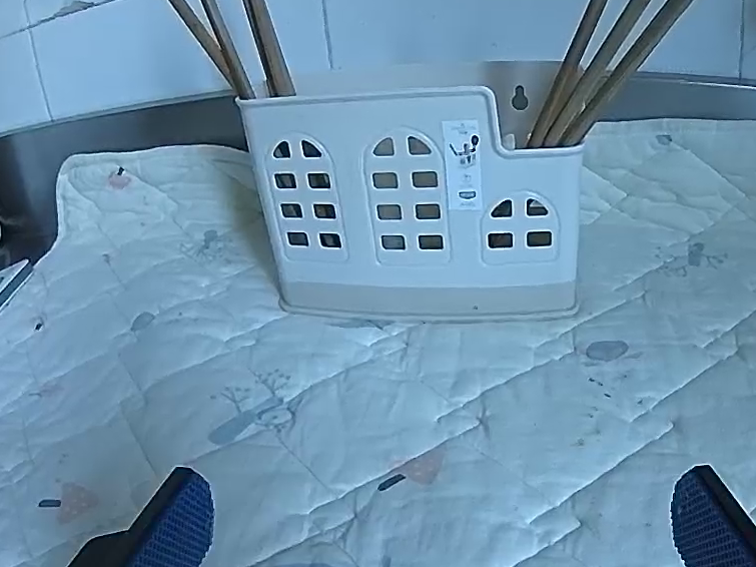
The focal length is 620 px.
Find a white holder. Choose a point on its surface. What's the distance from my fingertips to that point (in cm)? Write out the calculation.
Where the fingertips would meet: pixel (442, 476), depth: about 12.9 cm
White holder: pixel (398, 191), depth: about 33.4 cm
Ahead = object depth - fingertip depth = 33.4 - 12.9 = 20.5 cm
Right of the fingertips: about -2.3 cm
Down from the fingertips: about -9.9 cm
Straight-line distance = sqrt(ahead^2 + right^2 + down^2) = sqrt(20.5^2 + (-2.3)^2 + (-9.9)^2) = 22.9 cm
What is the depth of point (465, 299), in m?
0.367
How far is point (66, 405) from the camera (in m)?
0.326
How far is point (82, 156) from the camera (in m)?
0.516
